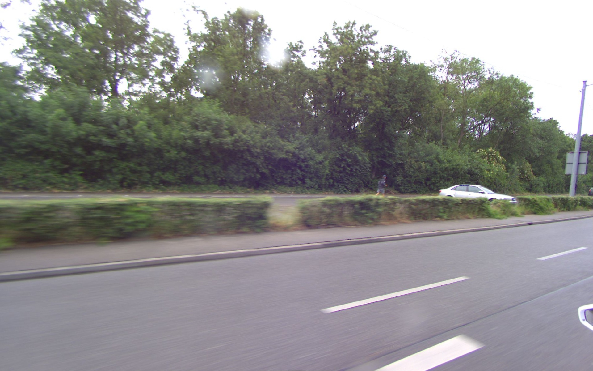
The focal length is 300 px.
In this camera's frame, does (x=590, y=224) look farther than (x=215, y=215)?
Yes

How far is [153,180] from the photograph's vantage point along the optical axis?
22550 mm

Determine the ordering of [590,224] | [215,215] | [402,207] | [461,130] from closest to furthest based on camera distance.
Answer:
[215,215], [402,207], [590,224], [461,130]

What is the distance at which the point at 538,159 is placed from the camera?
2421 inches

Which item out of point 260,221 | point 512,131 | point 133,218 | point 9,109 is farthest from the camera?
point 512,131

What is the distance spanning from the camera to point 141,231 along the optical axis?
695cm

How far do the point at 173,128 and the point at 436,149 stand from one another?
2862 centimetres

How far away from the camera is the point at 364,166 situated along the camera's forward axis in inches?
1415

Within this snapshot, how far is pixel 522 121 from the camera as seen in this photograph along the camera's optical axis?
165 feet

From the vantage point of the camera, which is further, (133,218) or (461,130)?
(461,130)

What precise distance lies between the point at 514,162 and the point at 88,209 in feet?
199

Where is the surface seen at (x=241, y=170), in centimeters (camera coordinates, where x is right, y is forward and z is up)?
(-504, 2658, 148)

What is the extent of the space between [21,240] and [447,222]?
12.5m

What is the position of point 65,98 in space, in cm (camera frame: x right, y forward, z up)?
(-1452, 1893, 534)

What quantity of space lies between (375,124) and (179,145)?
21.9 meters

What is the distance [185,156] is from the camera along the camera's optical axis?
78.8 ft

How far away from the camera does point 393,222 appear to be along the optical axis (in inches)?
420

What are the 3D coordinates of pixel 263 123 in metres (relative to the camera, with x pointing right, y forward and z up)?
(-3.10, 26.95, 5.43)

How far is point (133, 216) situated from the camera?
21.8 feet

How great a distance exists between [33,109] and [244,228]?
17.5 m

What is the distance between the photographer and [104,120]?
19465 mm

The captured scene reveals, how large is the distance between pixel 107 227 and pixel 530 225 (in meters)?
15.1

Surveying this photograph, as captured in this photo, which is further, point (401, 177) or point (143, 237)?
point (401, 177)
